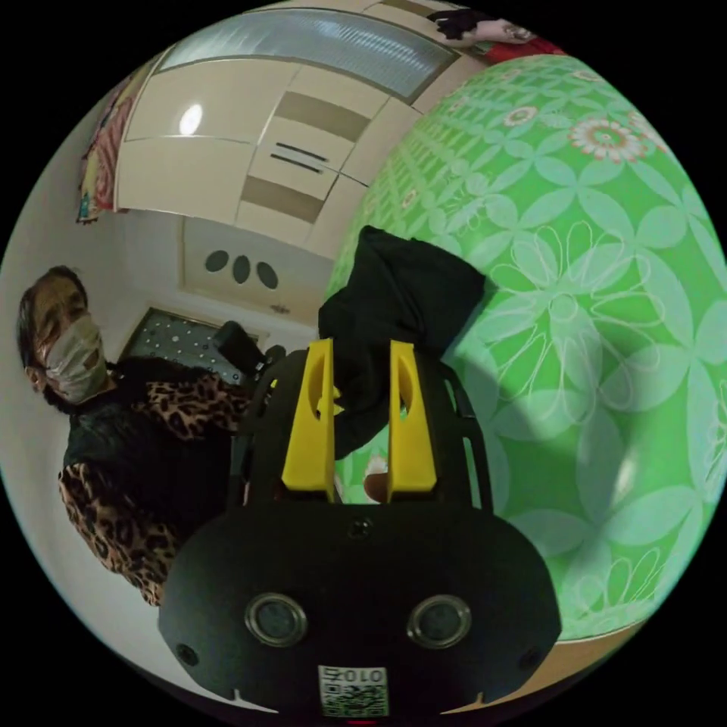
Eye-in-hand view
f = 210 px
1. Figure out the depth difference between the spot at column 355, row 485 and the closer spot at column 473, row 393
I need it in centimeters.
13.7 centimetres.
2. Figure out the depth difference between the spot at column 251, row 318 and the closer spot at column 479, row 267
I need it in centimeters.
200.7 centimetres.
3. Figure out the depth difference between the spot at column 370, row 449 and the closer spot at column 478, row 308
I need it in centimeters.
11.2 centimetres.
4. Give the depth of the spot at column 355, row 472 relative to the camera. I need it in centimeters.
32.6 centimetres.
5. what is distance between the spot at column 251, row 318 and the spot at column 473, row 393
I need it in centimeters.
254.5 centimetres.
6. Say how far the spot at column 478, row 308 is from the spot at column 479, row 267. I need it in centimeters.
5.1 centimetres.
